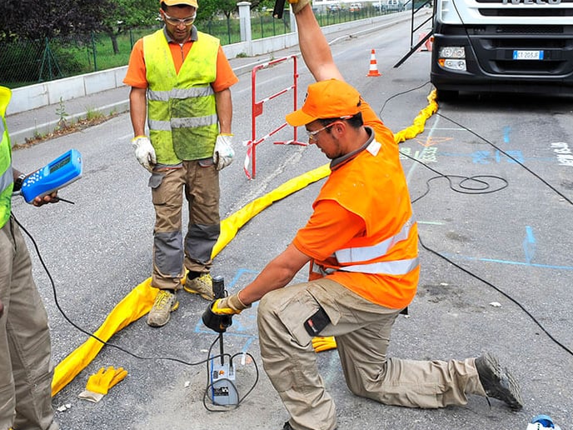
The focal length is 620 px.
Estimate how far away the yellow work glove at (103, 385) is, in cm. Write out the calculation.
Opposite edges: (83, 399), (119, 367)
Physical size ~ 25.9 cm
Apparent size = sqrt((119 - 83)**2 + (399 - 367)**2) = 48 px
Depth = focal length * physical size / apparent size = 620 * 25.9 / 48 = 334.5 cm
